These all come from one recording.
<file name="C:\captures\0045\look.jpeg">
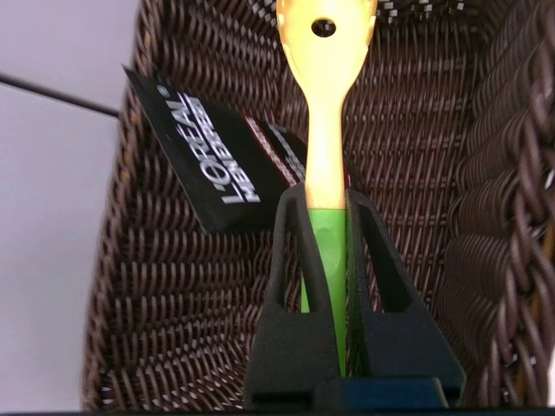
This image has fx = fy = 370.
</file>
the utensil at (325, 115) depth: 5 inches.
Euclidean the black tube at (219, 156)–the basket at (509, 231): 4 inches.
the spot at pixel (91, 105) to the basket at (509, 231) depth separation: 3 inches.
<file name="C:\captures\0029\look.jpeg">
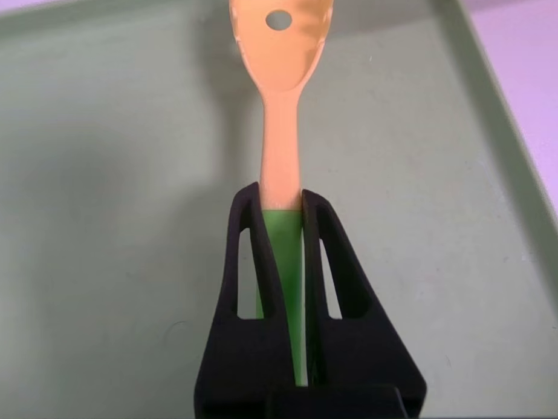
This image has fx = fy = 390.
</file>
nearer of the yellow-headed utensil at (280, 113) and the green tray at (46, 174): The yellow-headed utensil.
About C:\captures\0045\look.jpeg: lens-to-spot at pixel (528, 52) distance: 5 inches.
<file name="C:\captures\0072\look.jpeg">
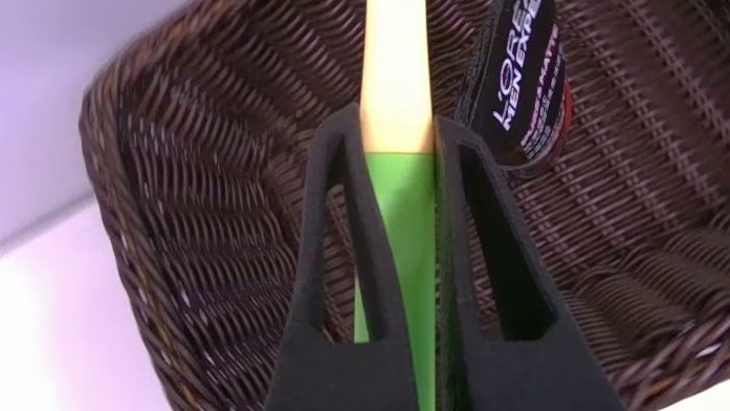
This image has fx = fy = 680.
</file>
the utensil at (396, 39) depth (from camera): 5 inches.
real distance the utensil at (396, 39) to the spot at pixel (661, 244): 8 inches.
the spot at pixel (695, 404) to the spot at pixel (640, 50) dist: 6 inches.
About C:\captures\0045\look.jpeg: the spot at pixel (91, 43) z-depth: 7 inches.
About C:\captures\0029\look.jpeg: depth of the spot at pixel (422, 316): 6 inches.
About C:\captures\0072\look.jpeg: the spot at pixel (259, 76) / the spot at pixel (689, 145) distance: 8 inches.
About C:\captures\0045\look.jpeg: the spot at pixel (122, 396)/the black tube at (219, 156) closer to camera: The black tube at (219, 156).
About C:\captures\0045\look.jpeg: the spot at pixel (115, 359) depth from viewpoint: 8 inches.
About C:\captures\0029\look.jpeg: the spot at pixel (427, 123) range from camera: 7 inches.
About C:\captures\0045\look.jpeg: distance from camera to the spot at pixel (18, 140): 7 inches.
